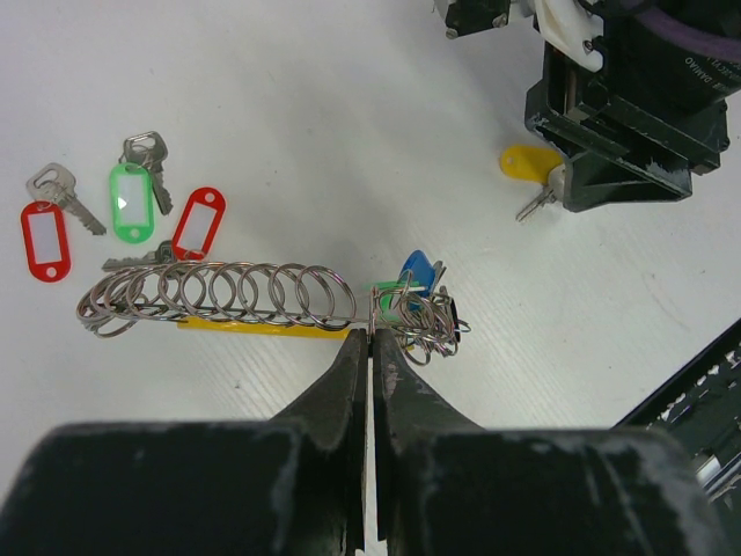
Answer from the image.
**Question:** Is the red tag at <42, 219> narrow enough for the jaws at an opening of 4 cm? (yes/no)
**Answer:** Yes

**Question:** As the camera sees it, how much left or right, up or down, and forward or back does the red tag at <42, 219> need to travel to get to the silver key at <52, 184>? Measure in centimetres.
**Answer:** right: 0.4, up: 2.1, forward: 0.2

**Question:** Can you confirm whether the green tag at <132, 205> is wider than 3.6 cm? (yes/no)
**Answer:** No

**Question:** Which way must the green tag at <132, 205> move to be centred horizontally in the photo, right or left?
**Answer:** right

